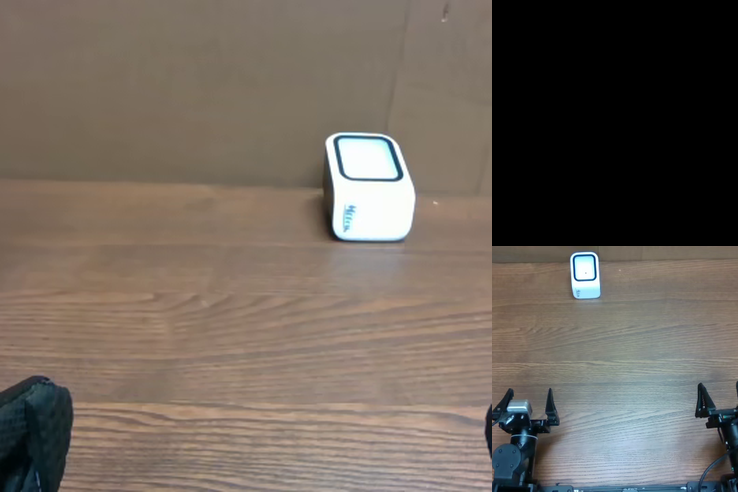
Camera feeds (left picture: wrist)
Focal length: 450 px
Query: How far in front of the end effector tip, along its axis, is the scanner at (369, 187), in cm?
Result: 38.1
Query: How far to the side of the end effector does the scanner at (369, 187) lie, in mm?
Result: right: 98
